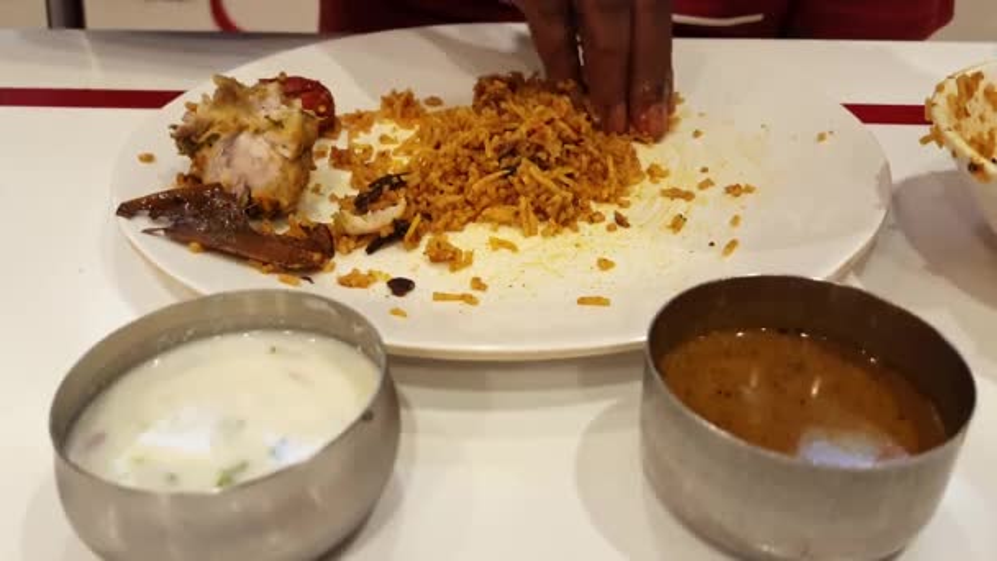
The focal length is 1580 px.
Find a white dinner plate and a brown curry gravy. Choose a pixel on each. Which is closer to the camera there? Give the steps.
White dinner plate: at (564, 268), depth ≈ 52.8 cm
Brown curry gravy: at (804, 396), depth ≈ 43.8 cm
Depths: 43.8 < 52.8
Answer: brown curry gravy
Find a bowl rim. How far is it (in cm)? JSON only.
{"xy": [246, 483], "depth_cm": 39.9}
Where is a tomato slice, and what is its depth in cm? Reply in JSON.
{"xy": [310, 97], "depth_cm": 61.2}
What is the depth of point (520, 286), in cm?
51.6
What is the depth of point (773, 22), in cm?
76.2
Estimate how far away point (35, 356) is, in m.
0.50
